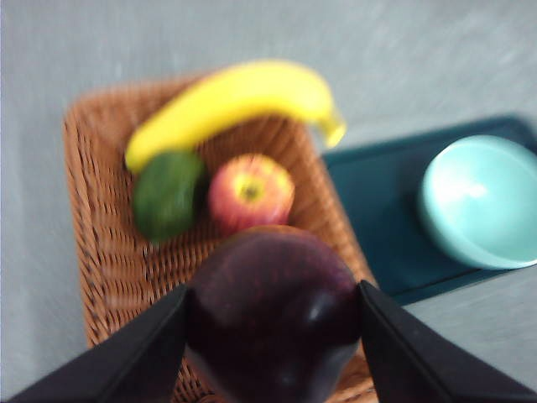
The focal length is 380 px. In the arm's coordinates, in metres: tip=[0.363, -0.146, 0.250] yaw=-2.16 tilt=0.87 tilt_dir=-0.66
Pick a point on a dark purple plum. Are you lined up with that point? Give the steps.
Dark purple plum: pixel (273, 315)
Spot straight below the gripper: (277, 293)
Error right in the picture: about -0.003 m
Error up in the picture: about -0.012 m
Picture right, in the arm's axes = (cos(yaw), sin(yaw)) = (cos(-2.16), sin(-2.16)) = (-0.556, -0.831)
Picture up, in the arm's axes = (-sin(yaw), cos(yaw)) = (0.831, -0.556)
Move = error right * picture right + error up * picture up = -0.003 * (-0.556, -0.831) + (-0.012) * (0.831, -0.556) = (-0.008, 0.009) m
New position = tip + move = (0.363, -0.146) + (-0.008, 0.009) = (0.355, -0.137) m
Distance to move = sqrt((-0.008)^2 + 0.009^2) = 0.012 m
Lined up (within 0.02 m)? 0.012 < 0.02, so yes
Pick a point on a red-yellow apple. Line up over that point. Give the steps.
Red-yellow apple: pixel (250, 191)
Spot straight below the gripper: (277, 293)
Error right in the picture: about -0.008 m
Error up in the picture: about 0.117 m
Picture right, in the arm's axes = (cos(yaw), sin(yaw)) = (cos(-2.16), sin(-2.16)) = (-0.556, -0.831)
Picture up, in the arm's axes = (-sin(yaw), cos(yaw)) = (0.831, -0.556)
Move = error right * picture right + error up * picture up = -0.008 * (-0.556, -0.831) + 0.117 * (0.831, -0.556) = (0.102, -0.058) m
New position = tip + move = (0.363, -0.146) + (0.102, -0.058) = (0.465, -0.204) m
Distance to move = sqrt(0.102^2 + (-0.058)^2) = 0.117 m
Already lined up (within 0.02 m)? 0.117 >= 0.02, so no
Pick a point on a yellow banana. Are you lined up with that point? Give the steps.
Yellow banana: pixel (231, 100)
Spot straight below the gripper: (277, 293)
Error right in the picture: about -0.027 m
Error up in the picture: about 0.197 m
Picture right, in the arm's axes = (cos(yaw), sin(yaw)) = (cos(-2.16), sin(-2.16)) = (-0.556, -0.831)
Picture up, in the arm's axes = (-sin(yaw), cos(yaw)) = (0.831, -0.556)
Move = error right * picture right + error up * picture up = -0.027 * (-0.556, -0.831) + 0.197 * (0.831, -0.556) = (0.179, -0.087) m
New position = tip + move = (0.363, -0.146) + (0.179, -0.087) = (0.542, -0.233) m
Distance to move = sqrt(0.179^2 + (-0.087)^2) = 0.199 m
Lined up (within 0.02 m)? 0.199 >= 0.02, so no
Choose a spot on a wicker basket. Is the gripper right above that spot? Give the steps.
Wicker basket: pixel (96, 227)
Spot straight below the gripper: (277, 293)
Error right in the picture: about -0.123 m
Error up in the picture: about 0.091 m
Picture right, in the arm's axes = (cos(yaw), sin(yaw)) = (cos(-2.16), sin(-2.16)) = (-0.556, -0.831)
Picture up, in the arm's axes = (-sin(yaw), cos(yaw)) = (0.831, -0.556)
Move = error right * picture right + error up * picture up = -0.123 * (-0.556, -0.831) + 0.091 * (0.831, -0.556) = (0.144, 0.052) m
New position = tip + move = (0.363, -0.146) + (0.144, 0.052) = (0.507, -0.094) m
Distance to move = sqrt(0.144^2 + 0.052^2) = 0.153 m
Lined up (within 0.02 m)? 0.153 >= 0.02, so no
